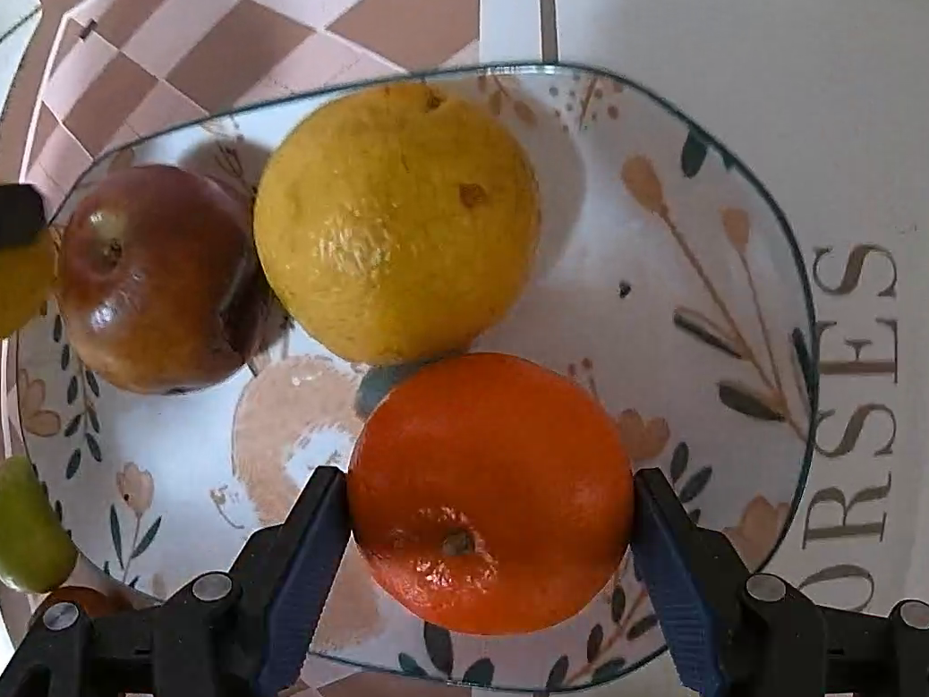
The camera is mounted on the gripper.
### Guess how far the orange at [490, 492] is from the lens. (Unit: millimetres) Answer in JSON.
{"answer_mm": 93}

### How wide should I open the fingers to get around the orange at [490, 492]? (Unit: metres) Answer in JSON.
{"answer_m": 0.055}

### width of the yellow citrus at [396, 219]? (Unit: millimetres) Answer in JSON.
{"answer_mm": 57}

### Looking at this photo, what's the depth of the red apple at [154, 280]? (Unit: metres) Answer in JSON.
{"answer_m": 0.111}

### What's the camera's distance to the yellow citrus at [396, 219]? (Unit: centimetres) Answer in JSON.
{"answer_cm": 9.4}

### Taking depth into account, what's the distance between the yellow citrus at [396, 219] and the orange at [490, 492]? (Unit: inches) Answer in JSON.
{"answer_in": 2.0}

